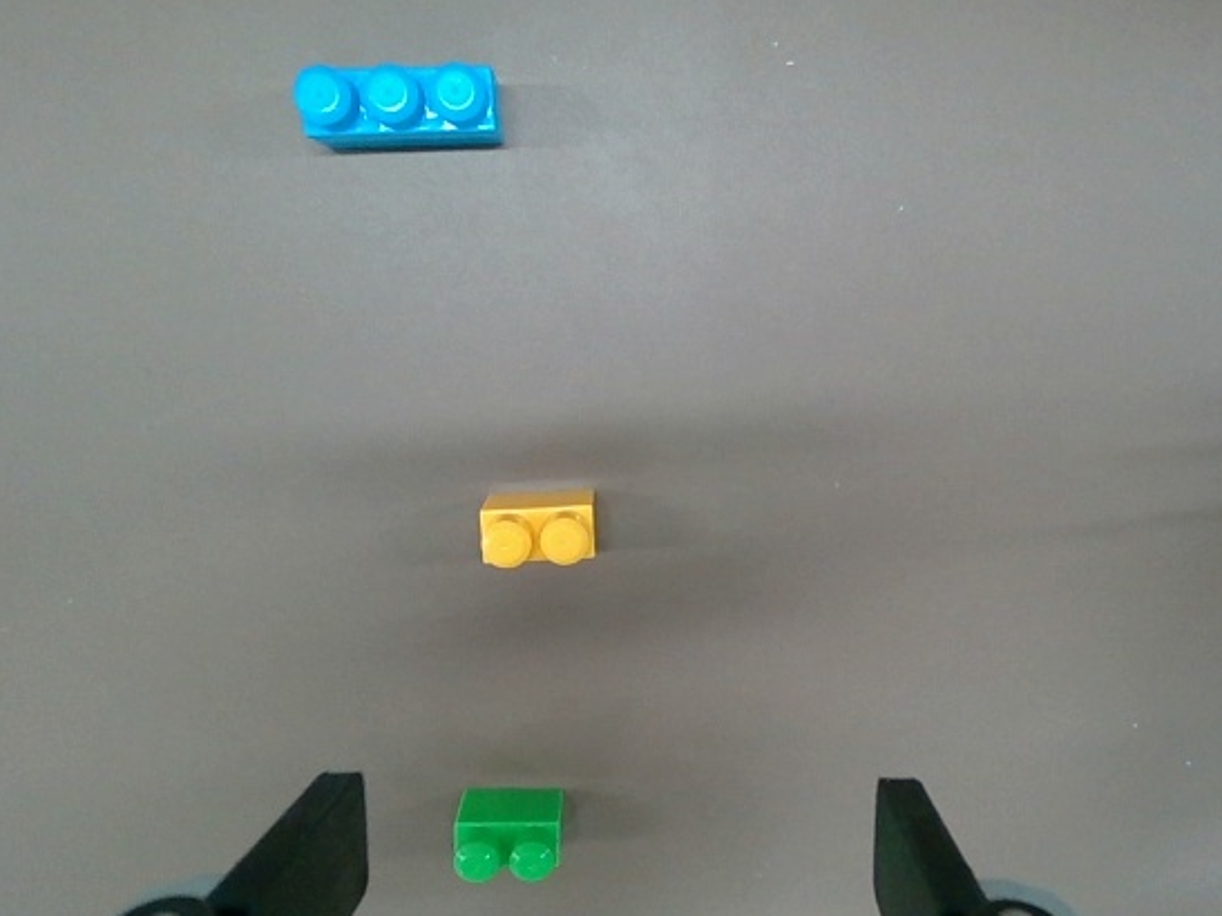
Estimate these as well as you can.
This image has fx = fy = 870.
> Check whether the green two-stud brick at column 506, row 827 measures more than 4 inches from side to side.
no
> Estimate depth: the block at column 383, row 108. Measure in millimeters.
417 millimeters
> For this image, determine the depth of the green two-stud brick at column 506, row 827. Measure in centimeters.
51.9 centimeters
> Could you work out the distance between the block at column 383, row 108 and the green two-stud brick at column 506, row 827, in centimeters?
40.5 centimeters
